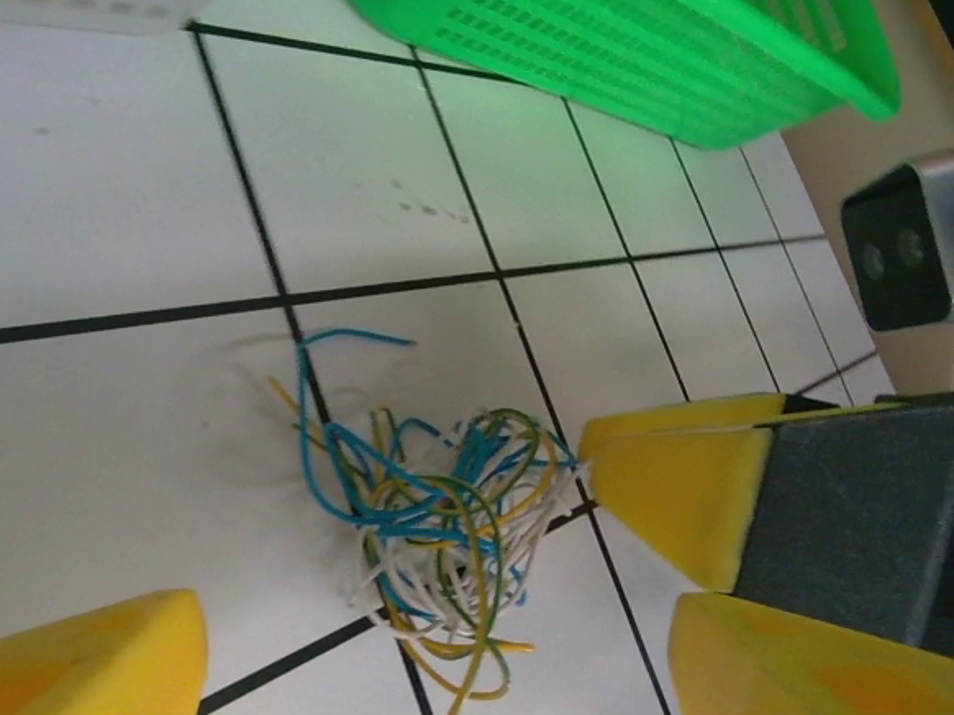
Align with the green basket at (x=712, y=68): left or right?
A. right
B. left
A

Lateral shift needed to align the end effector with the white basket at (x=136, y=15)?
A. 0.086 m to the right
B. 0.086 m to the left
B

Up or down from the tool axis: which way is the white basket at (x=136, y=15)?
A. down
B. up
B

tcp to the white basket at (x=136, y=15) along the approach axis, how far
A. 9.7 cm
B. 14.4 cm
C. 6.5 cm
B

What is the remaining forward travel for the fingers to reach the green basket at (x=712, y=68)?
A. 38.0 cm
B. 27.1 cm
B

